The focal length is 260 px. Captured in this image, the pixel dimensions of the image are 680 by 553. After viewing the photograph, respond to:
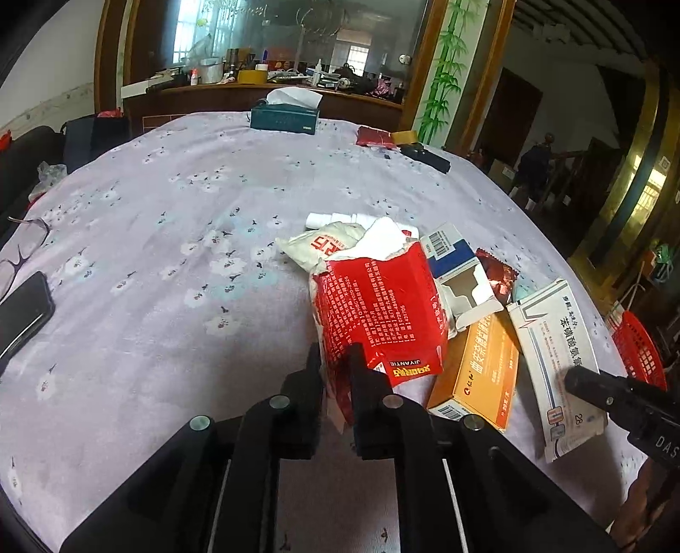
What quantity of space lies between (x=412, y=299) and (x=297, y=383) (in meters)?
0.063

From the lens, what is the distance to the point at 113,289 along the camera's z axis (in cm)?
14.7

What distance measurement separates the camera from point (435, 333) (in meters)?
0.120

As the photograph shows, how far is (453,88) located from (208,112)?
3.062 feet

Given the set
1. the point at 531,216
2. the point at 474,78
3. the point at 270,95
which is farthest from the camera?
the point at 531,216

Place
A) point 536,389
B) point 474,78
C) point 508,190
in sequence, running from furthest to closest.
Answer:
point 508,190 > point 474,78 > point 536,389

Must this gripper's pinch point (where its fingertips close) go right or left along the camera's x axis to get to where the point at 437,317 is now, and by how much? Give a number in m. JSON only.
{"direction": "right", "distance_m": 0.048}

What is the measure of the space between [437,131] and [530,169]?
2191 mm

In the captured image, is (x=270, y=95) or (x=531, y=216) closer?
(x=270, y=95)

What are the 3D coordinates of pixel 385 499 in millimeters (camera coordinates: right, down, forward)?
(23, 107, 95)

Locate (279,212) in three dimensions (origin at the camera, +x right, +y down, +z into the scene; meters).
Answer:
(-0.060, -0.072, 0.254)

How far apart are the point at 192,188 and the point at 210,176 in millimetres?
36

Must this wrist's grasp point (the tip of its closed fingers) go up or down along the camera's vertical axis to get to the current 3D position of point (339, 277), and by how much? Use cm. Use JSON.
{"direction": "up", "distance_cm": 3.7}

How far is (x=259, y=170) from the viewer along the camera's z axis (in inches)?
12.62

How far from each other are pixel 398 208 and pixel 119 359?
1.047 feet

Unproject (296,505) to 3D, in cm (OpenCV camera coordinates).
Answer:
(-2.0, 10.3, 8.8)

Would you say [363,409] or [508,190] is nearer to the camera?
[363,409]

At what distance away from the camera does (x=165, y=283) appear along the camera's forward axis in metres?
0.164

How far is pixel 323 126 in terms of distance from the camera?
0.566 metres

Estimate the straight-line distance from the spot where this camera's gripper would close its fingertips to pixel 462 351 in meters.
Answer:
0.075

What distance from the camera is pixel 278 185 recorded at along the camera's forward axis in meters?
0.297

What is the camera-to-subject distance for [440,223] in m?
0.308

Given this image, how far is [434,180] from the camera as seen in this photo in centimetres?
43.6

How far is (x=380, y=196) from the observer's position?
32.7 cm

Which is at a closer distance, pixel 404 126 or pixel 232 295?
pixel 232 295

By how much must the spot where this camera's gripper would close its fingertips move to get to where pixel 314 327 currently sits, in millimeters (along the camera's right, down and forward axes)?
(-15, -6, 37)

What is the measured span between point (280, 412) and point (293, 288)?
11.9 centimetres
